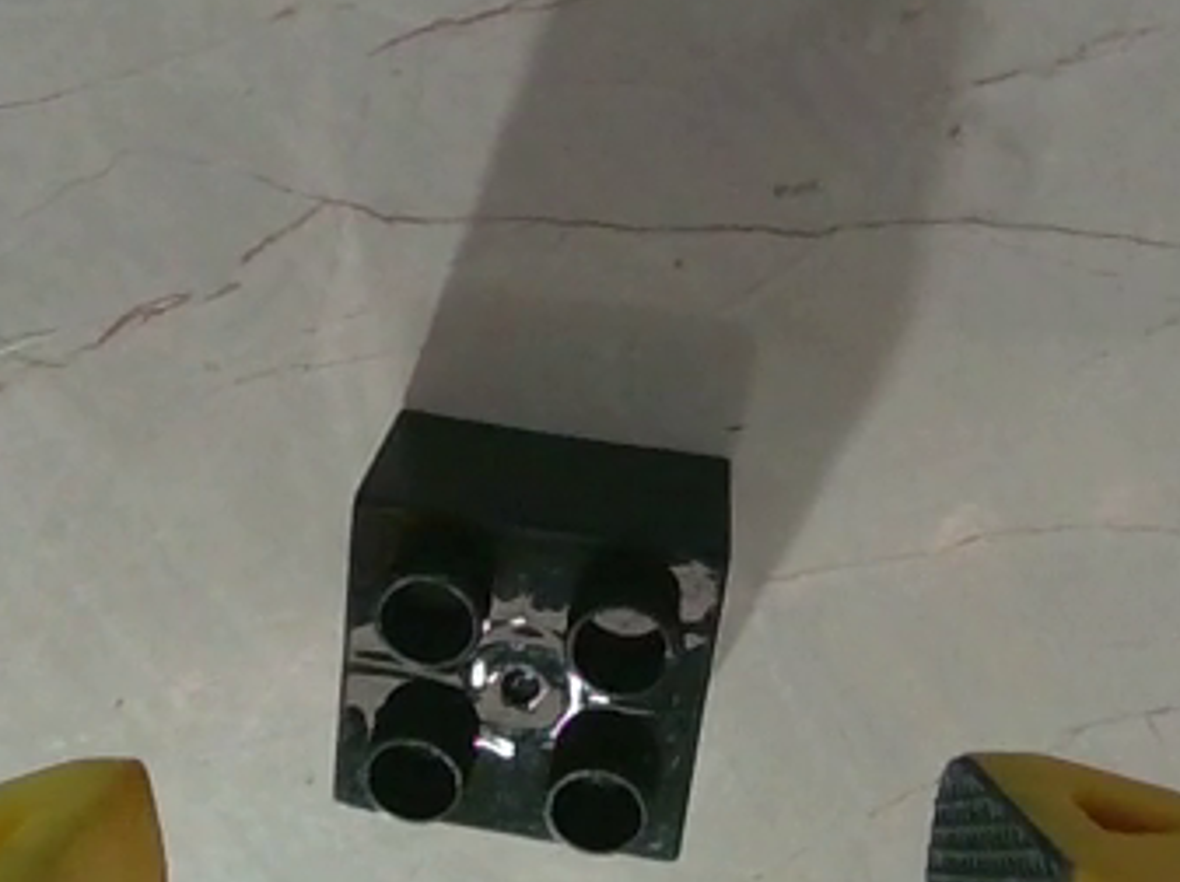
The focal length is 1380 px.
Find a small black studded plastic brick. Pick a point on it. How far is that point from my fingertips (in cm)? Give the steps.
Where the fingertips would meet: at (548, 831), depth ≈ 9.3 cm
Small black studded plastic brick: at (537, 572), depth ≈ 11.4 cm
Ahead = object depth - fingertip depth = 11.4 - 9.3 = 2.1 cm
Right of the fingertips ≈ -0.1 cm
Down from the fingertips ≈ -1.4 cm
Distance = √(ahead² + right² + down²) = √(2.1² + (-0.1)² + (-1.4)²) = 2.5 cm
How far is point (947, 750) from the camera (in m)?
0.14
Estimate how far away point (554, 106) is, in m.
0.12
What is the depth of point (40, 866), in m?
0.07
